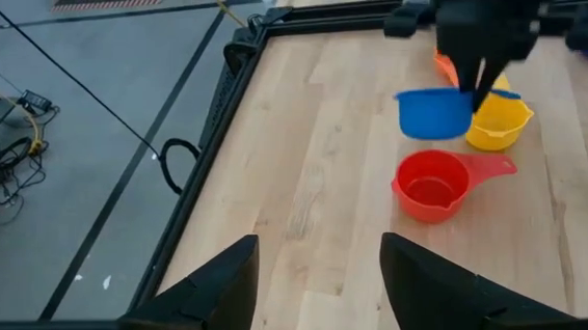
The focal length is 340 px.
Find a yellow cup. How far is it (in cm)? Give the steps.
Location: (503, 115)
Endpoints: (481, 148), (514, 98)
Apparent size = √((514 − 481)² + (148 − 98)²) = 60 px
Actual size ≈ 7.6 cm
Distance from the camera = focal length × actual size ÷ apparent size = 340 × 7.6 ÷ 60 = 43.1 cm
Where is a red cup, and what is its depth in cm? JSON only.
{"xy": [438, 174], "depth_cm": 44.8}
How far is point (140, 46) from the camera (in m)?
2.728
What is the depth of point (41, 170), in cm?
221.5
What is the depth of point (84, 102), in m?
2.529
